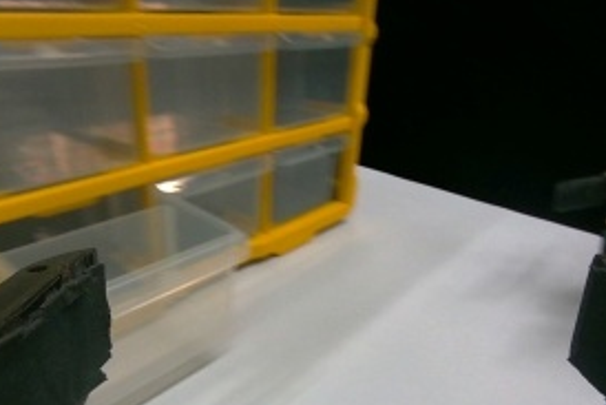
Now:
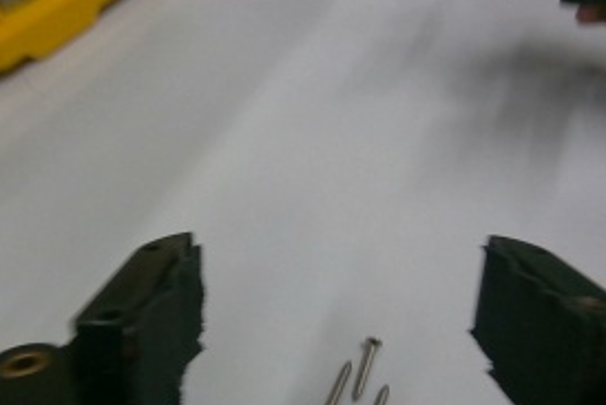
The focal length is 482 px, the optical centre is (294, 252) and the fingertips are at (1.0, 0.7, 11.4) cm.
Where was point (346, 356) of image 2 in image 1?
out of view
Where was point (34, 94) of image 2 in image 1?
[273, 273]
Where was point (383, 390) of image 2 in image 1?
out of view
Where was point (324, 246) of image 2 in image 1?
[438, 382]
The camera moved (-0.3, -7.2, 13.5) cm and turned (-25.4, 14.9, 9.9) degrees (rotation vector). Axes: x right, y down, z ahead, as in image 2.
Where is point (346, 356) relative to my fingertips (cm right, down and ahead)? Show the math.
Same point in image 1: out of view, so can't triangulate
Depth by eye ≈ 18.5 cm
Right of the camera = (x − centre x) × depth ÷ focal length = (346 − 294) × 18.5 ÷ 482 = 2.0 cm
Down from the camera = (y − centre y) × depth ÷ focal length = (356 − 252) × 18.5 ÷ 482 = 4.0 cm
From the fingertips = (right, down, depth) − fingertips = (2.0, 4.0, 18.5) − (1.0, 0.7, 11.4) = (1.0, 3.3, 7.1) cm
Between the fingers? no
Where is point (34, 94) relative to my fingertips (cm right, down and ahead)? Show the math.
Same point in image 1: (273, 273)
Lens distortion: small
With the camera's turn undone = (273, 273) rotated by (25.4, -14.9, -9.9) degrees = (118, 60)
Shift in x = 118 − 34 = 84 px
Pixels from centre = 118 − 294 = -176 px
Depth = (focal length × move right − pixels from centre × move ahead) ÷ shift = (482 × (-0.3) − (-176) × 13.5) ÷ 84 = (-144.6 − (-2376)) ÷ 84 = 2231.4 ÷ 84 = 26.6 cm
Right of the camera ≈ -14.5 cm
Down from the camera ≈ -8.9 cm
From the fingertips = (right, down, depth) − fingertips = (-14.5, -8.9, 26.6) − (1.0, 0.7, 11.4) = (-15.5, -9.6, 15.2) cm
Between the fingers? no
